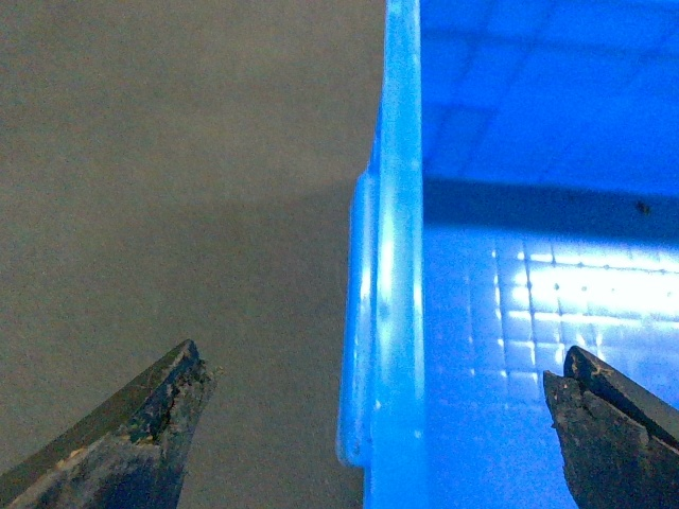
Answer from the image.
Q: What is the depth value of pixel [106, 352]?
A: 27.5 centimetres
Q: Tell me how far it is between pixel [514, 413] and pixel [37, 385].
A: 29.6 centimetres
Q: How far into the scene is pixel [51, 214], counting from the camera?
A: 31.6 centimetres
Q: Pixel [87, 137] farther than pixel [655, 439] by?
A: 27.6 centimetres
Q: When you look at this photo, can you tell me which of the two, pixel [37, 385] or pixel [609, 66], is positioned farther away from the camera that took it?
A: pixel [37, 385]
Q: Find the depth of pixel [514, 413].
A: 26.9 centimetres
